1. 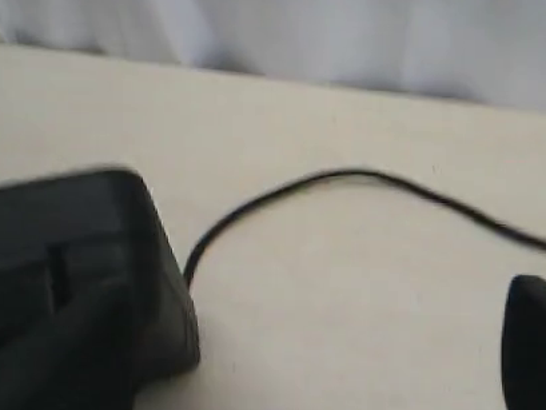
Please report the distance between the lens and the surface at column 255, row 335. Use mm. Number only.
435

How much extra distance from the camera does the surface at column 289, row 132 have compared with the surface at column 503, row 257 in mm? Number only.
104

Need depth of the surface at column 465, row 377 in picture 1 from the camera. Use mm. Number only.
408

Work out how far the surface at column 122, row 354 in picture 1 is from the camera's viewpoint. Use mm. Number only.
112

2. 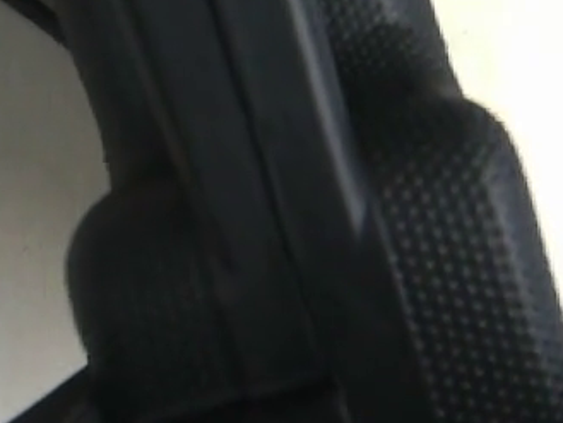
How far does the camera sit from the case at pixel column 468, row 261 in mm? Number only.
97

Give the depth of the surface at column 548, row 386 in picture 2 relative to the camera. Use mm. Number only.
98

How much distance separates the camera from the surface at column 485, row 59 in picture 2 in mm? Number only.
426

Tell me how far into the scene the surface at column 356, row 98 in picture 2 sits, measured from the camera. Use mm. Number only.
104

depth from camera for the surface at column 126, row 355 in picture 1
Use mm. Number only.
114

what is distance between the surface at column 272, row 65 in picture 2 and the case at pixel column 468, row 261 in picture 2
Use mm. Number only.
32

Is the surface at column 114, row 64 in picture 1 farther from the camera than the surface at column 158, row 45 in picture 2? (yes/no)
yes

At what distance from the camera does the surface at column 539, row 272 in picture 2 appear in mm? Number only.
99

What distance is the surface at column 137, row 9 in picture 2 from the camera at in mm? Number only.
97

